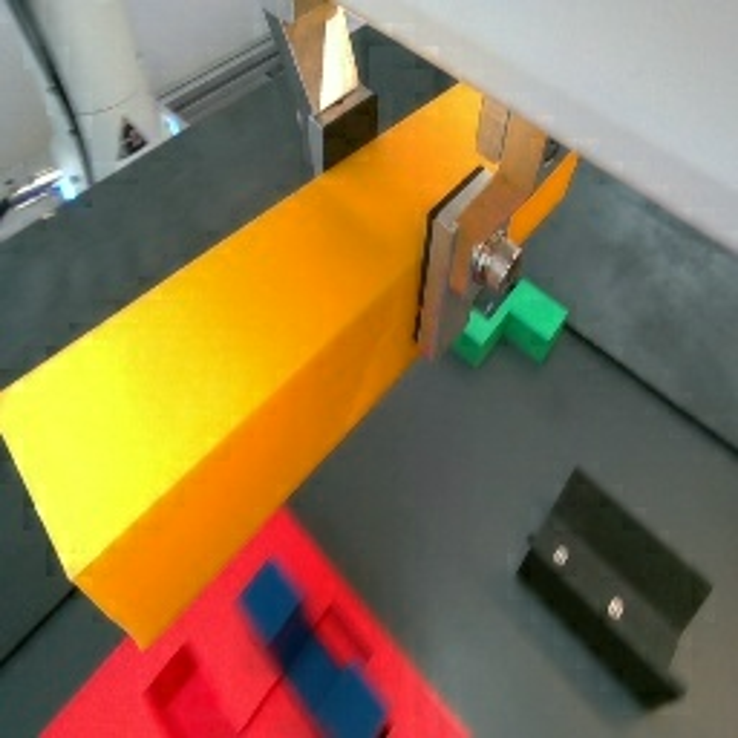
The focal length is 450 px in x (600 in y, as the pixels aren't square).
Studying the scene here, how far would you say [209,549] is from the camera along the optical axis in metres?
0.112

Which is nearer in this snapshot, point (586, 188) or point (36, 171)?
point (586, 188)

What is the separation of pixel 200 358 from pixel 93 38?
466 mm

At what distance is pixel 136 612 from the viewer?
3.98 inches

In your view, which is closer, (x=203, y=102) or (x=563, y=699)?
(x=563, y=699)

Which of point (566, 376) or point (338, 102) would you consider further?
point (566, 376)

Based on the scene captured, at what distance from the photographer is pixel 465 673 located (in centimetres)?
35.8

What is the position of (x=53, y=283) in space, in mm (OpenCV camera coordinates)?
(-255, -55, 372)

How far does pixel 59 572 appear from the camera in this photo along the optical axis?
37.4cm

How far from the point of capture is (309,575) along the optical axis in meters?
0.339

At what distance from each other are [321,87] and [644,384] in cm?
48.4

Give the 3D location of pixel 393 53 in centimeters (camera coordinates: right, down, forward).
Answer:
(4.4, -31.4, 58.9)

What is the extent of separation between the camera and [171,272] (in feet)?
1.395

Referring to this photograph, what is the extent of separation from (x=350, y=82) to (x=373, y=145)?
0.018m

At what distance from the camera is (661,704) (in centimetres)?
32.9

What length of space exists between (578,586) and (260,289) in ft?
1.066

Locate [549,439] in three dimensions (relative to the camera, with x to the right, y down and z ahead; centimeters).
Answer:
(19.3, 5.2, 46.1)

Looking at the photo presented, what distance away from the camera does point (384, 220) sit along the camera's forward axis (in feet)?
0.458

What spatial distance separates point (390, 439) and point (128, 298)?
266 millimetres

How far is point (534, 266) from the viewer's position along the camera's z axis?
0.547m

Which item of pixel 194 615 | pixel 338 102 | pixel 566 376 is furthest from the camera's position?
pixel 566 376

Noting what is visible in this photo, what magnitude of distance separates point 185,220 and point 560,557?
41.3 cm

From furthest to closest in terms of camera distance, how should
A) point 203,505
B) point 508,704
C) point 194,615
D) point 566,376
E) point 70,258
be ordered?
1. point 566,376
2. point 70,258
3. point 508,704
4. point 194,615
5. point 203,505
